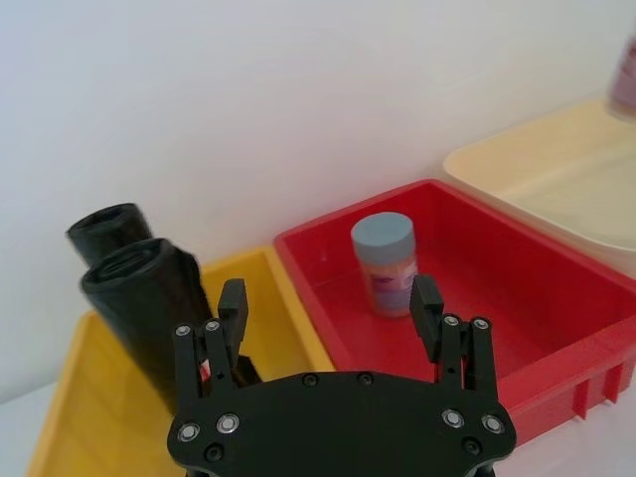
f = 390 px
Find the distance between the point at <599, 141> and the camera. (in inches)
19.7in

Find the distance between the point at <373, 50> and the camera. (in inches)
14.7in

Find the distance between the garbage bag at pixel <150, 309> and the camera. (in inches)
7.5in

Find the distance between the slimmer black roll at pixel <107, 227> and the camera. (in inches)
9.9in

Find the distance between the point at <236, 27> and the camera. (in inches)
12.7in

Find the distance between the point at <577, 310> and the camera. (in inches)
10.2in

